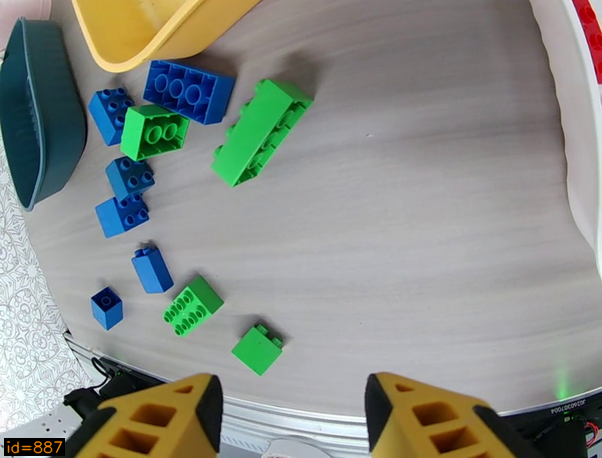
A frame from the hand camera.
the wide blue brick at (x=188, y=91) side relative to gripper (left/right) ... left
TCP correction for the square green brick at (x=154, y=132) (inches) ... left: 4, up: 2
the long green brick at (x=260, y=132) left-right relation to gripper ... left
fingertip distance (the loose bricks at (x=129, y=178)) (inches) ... 8
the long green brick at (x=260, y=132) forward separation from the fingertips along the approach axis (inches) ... 4
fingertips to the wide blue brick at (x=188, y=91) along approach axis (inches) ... 5
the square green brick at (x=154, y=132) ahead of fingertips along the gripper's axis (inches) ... 6
